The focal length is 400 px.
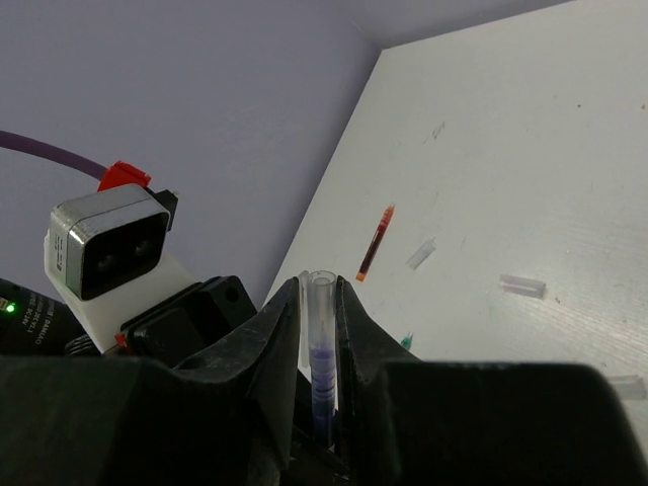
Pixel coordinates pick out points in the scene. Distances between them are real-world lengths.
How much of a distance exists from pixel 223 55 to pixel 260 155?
175mm

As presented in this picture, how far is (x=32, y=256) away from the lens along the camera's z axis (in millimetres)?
584

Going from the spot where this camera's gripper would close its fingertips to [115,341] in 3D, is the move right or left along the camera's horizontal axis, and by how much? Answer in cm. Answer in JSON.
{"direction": "left", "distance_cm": 9.3}

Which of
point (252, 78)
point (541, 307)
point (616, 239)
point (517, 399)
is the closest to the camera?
point (517, 399)

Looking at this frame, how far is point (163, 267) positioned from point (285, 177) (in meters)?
0.572

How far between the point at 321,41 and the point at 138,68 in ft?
1.076

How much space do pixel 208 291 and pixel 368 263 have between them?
1.298 feet

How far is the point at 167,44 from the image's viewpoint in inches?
24.14

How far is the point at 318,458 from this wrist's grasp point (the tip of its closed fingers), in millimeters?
76

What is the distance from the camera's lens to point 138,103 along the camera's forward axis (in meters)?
0.611

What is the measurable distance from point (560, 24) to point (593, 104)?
0.136 metres

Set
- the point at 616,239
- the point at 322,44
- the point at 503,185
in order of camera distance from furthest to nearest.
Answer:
1. the point at 322,44
2. the point at 503,185
3. the point at 616,239

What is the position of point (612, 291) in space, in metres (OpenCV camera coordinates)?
(0.234, 0.042, 0.328)

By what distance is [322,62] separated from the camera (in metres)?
0.750

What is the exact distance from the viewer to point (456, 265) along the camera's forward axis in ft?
1.508

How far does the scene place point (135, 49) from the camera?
59.4 centimetres

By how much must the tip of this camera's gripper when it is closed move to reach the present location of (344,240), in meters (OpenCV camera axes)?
(0.026, -0.020, 0.495)

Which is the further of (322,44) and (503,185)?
(322,44)

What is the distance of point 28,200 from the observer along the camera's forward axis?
0.567 meters

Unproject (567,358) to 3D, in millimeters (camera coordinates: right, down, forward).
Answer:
(201, 100, 336)

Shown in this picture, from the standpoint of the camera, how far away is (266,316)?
0.107 m

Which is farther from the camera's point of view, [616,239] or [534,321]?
[534,321]

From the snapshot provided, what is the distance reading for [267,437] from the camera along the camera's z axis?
2.90 inches

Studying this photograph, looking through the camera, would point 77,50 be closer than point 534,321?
No

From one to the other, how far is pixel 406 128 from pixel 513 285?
0.324 metres

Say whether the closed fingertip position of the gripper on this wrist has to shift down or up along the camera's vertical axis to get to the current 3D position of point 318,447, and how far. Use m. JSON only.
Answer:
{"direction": "down", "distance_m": 0.070}

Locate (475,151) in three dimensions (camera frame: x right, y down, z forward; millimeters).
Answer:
(180, -113, 498)
